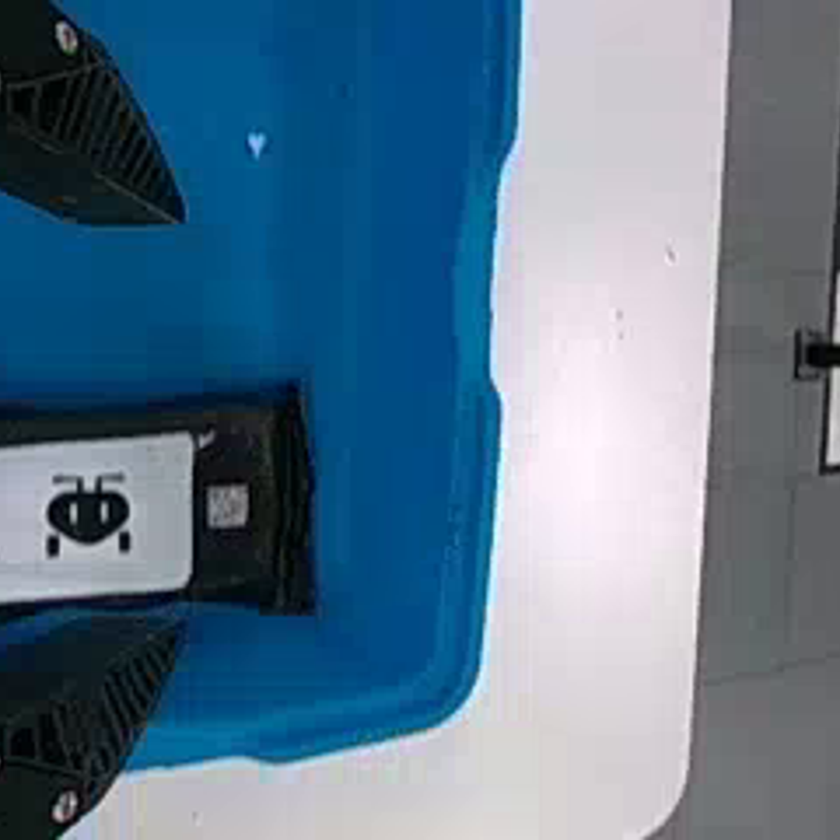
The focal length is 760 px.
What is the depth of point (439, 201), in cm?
27.2
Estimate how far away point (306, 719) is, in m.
0.25
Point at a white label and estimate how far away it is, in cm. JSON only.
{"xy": [82, 505], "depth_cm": 24.6}
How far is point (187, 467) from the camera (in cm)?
26.1
